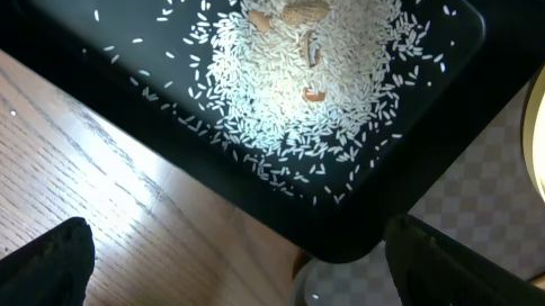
[request] How far must the end effector travel sideways and vertically to aim directly at the black tray seen at (20, 3)?
Options: 127 millimeters left and 32 millimeters down | 127 millimeters right and 32 millimeters down | 127 millimeters right and 32 millimeters up | 127 millimeters left and 32 millimeters up
[reply] 127 millimeters left and 32 millimeters up
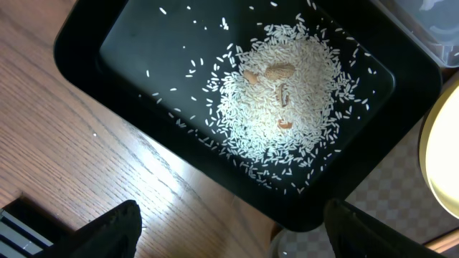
[request] How far must the end effector travel sideways and vertically to aim directly at the black tray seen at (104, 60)?
Options: 118 millimeters right and 35 millimeters down | 118 millimeters right and 35 millimeters up | 118 millimeters left and 35 millimeters down | 118 millimeters left and 35 millimeters up
[reply] 118 millimeters left and 35 millimeters up
